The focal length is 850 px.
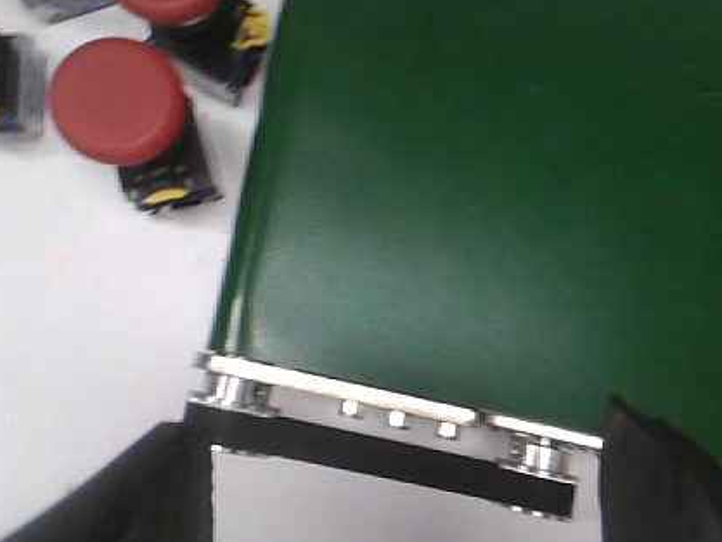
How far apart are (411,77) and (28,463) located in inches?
7.46

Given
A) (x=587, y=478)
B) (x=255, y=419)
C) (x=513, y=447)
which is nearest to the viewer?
(x=255, y=419)

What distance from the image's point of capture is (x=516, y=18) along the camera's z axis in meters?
0.255

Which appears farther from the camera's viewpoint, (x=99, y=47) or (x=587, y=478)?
(x=587, y=478)

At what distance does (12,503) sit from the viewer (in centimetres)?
30.5

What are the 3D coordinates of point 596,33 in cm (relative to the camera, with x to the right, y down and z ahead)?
(7.1, -7.1, 25.4)

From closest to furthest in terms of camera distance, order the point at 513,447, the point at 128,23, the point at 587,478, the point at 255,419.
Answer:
the point at 255,419
the point at 513,447
the point at 587,478
the point at 128,23

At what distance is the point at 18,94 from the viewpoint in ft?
0.989

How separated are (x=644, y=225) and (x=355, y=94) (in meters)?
0.093

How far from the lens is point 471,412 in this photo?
23.4 centimetres

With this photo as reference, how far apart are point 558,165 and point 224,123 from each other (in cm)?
13.5

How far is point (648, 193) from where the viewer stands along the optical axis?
0.245 metres

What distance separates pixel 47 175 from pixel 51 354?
66 mm

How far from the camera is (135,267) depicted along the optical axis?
12.43 inches

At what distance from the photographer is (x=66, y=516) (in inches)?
3.56

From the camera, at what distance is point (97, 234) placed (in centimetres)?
31.8

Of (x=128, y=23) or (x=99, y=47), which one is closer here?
(x=99, y=47)

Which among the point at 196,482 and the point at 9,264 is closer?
the point at 196,482

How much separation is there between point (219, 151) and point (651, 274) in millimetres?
165

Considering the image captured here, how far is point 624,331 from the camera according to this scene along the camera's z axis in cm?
23.9

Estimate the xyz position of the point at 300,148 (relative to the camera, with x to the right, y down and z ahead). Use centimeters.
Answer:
(-1.8, -3.6, 25.0)

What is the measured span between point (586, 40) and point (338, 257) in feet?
0.325

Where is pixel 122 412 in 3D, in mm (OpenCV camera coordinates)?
(-85, 51, 308)
